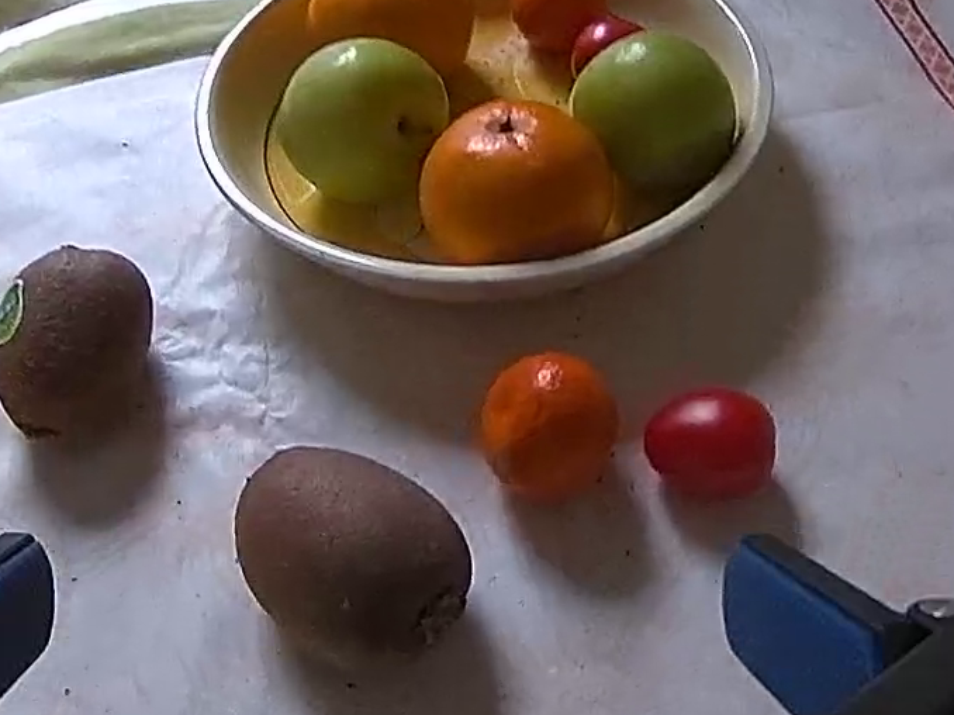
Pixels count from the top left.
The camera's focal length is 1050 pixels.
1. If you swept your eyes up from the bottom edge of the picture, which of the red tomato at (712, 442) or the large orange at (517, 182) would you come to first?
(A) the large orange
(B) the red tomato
(B) the red tomato
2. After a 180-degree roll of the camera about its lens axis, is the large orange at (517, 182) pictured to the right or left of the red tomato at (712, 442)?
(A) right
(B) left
(A) right
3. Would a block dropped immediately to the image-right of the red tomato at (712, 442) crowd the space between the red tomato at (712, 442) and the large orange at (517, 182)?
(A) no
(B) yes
(A) no
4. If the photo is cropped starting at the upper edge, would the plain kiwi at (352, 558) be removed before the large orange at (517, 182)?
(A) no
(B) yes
(A) no
